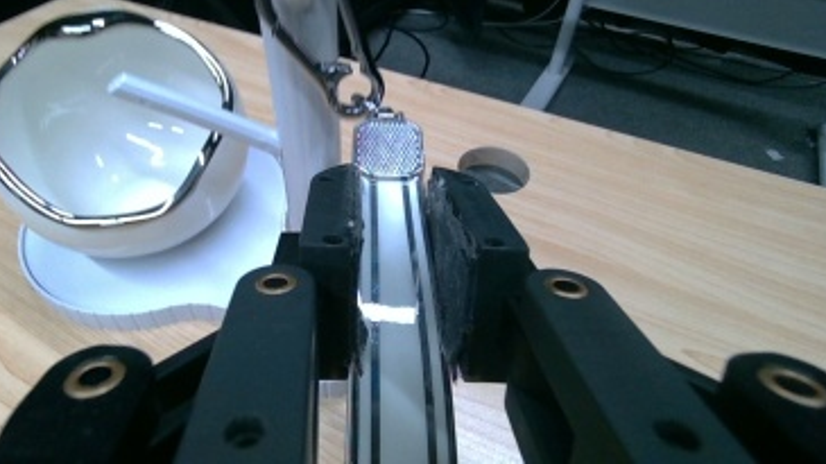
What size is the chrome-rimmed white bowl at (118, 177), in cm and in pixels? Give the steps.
Physical size: about 13.1 cm
Opposite edges: (23, 44), (204, 224)
Size in pixels = sqrt((204 - 23)^2 + (224 - 44)^2) = 255 px
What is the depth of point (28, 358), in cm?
25.4
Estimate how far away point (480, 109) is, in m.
0.398
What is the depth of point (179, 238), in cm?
26.1
